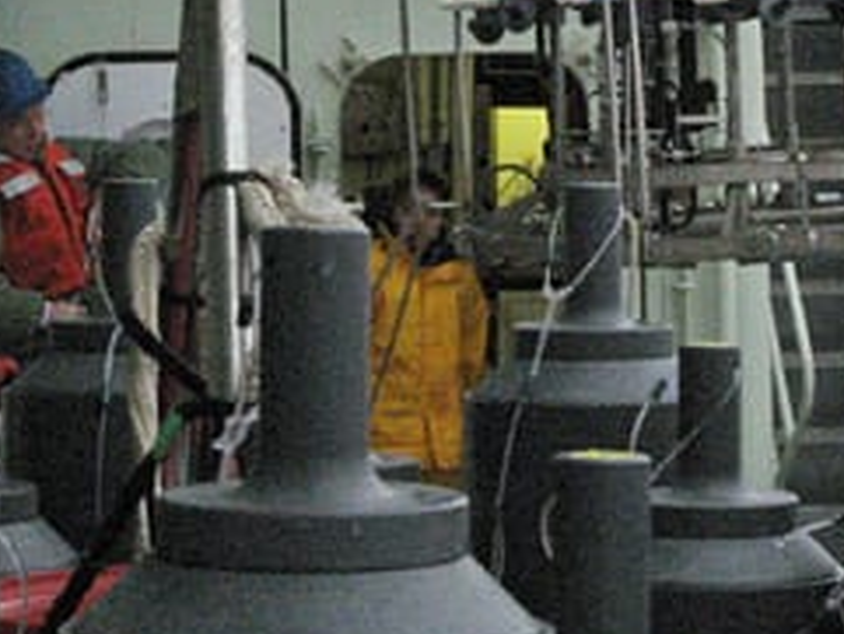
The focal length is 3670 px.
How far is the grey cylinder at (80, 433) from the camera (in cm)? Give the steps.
Edge pixels: (59, 321), (80, 550)
Physical size ~ 35.2 cm
Size in pixels = sqrt((80 - 59)**2 + (550 - 321)**2) = 230 px
Depth = focal length * physical size / size in pixels = 3670 * 35.2 / 230 = 561.7 cm
